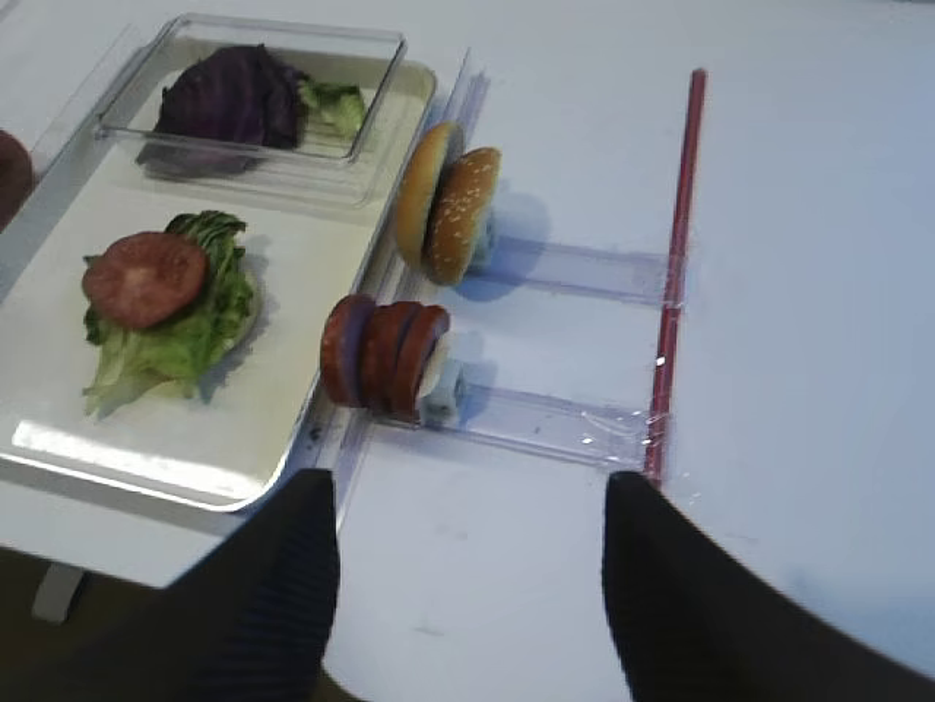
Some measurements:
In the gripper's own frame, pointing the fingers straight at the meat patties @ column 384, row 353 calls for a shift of 1.7 inches to the left and 2.8 inches down.
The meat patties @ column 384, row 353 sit 9.9 inches from the gripper's fingertips.
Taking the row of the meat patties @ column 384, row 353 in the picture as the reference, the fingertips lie below it.
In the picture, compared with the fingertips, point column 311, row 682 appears lower.
